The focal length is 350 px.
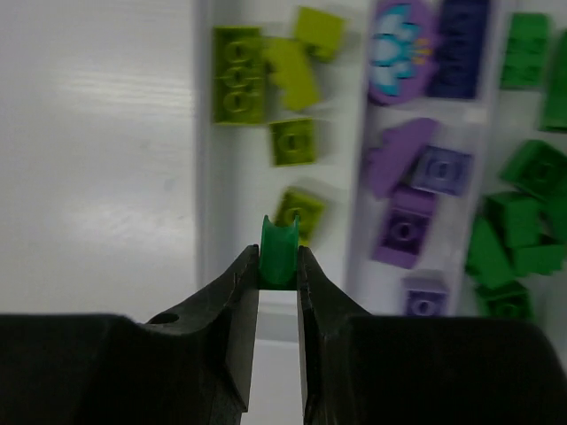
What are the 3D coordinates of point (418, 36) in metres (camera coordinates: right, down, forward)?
(0.079, -0.108, 0.214)

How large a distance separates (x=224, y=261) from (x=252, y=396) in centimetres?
22.8

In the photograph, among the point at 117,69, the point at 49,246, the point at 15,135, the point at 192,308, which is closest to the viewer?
the point at 192,308

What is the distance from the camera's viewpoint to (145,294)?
0.314m

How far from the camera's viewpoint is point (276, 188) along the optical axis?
10.86 inches

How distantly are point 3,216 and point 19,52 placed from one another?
0.143 metres

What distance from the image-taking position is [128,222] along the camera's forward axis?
0.984 ft

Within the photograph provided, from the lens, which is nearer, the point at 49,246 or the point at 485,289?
the point at 485,289

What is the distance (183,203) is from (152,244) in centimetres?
4.9

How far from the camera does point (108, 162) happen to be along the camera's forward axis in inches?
11.40

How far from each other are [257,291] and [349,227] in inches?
7.47

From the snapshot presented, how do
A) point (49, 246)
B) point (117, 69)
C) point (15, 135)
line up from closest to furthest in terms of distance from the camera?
point (117, 69) → point (15, 135) → point (49, 246)

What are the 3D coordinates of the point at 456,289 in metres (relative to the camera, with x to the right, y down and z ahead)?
(0.122, 0.058, 0.255)

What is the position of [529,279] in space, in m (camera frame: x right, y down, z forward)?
(0.178, 0.051, 0.257)

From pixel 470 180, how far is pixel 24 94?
354 mm

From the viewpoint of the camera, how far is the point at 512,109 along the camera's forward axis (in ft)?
0.788

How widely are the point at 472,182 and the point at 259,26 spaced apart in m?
0.187

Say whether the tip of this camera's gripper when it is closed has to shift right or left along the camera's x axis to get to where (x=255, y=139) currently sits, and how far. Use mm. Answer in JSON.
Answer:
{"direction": "left", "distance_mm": 22}

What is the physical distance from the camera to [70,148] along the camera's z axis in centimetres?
29.1

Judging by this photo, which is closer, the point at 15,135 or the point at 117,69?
the point at 117,69

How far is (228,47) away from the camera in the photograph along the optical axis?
0.770 feet

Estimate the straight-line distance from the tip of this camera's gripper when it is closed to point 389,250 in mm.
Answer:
131

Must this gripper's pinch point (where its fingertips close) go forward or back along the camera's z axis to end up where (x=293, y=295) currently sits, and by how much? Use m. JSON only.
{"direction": "back", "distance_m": 0.058}

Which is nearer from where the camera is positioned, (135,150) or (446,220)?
(446,220)

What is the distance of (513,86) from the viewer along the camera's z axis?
0.743ft

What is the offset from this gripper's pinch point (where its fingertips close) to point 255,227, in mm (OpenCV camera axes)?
(-23, -4, 137)

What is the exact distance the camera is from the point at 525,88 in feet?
0.745
